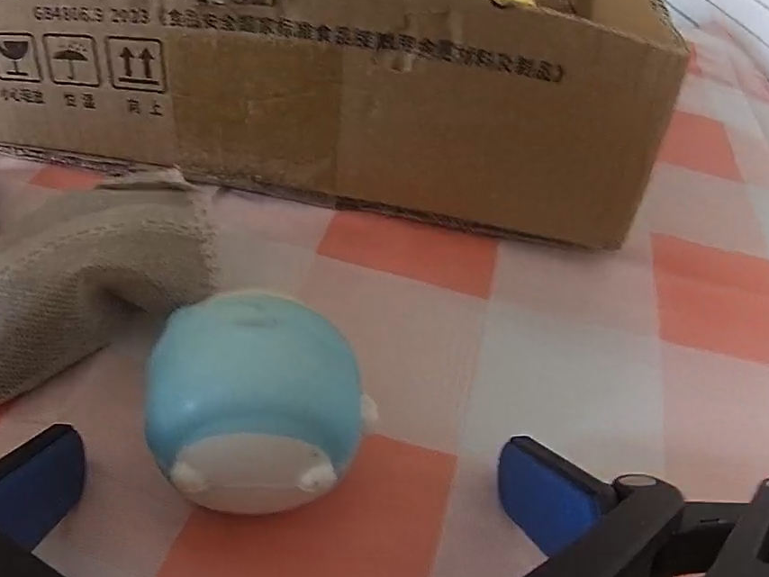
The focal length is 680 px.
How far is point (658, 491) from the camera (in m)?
0.09
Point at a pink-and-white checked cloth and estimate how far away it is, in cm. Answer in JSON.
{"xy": [723, 353], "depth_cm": 18.0}
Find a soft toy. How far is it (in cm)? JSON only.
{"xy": [258, 410], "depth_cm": 12.3}
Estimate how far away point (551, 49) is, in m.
0.17
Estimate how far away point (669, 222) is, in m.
0.23
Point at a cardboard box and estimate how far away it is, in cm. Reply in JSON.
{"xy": [448, 104], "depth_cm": 18.5}
